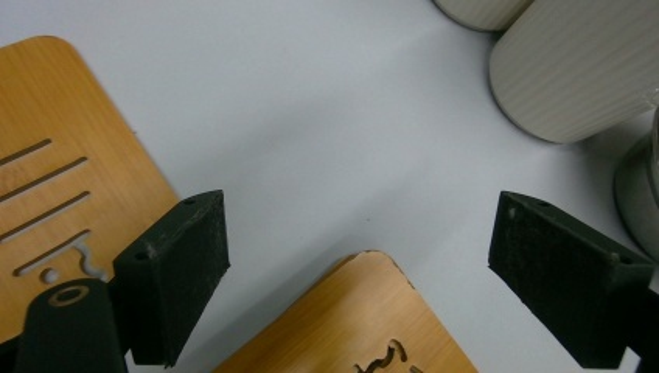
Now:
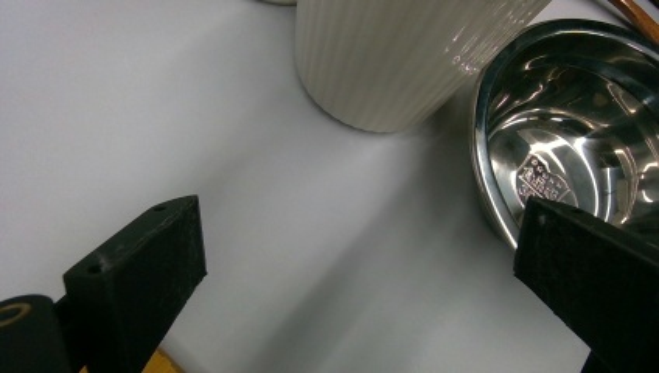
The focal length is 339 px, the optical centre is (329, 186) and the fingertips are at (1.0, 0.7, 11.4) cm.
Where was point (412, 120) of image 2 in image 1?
[573, 136]
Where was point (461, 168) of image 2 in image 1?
[604, 184]
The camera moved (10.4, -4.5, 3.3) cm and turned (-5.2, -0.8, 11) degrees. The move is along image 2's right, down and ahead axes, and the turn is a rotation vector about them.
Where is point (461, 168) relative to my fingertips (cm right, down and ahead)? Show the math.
In image 1: (604, 184)
Lens distortion: small
With the camera's turn undone = (604, 184) rotated by (5.2, 0.8, -11) degrees = (607, 99)
Disparity in x = 607 - 461 = 146 px
Pixels from centre = 607 - 329 = 278 px
Depth = (focal length * move right - pixels from centre * move ahead) / disparity = (339 * 10.4 - 278 * 3.3) / 146 = (3525.6 - 917.4) / 146 = 2608.2 / 146 = 17.9 cm
Right of the camera = (x - centre x) * depth / focal length = (461 - 329) * 17.9 / 339 = 7.0 cm
Down from the camera = (y - centre y) * depth / focal length = (168 - 186) * 17.9 / 339 = -1.0 cm
Offset = (right, down, depth) - fingertips = (7.0, -1.0, 17.9) - (1.0, 0.7, 11.4) = (6.0, -1.7, 6.5) cm
Would the fingertips close on that exact spot? no
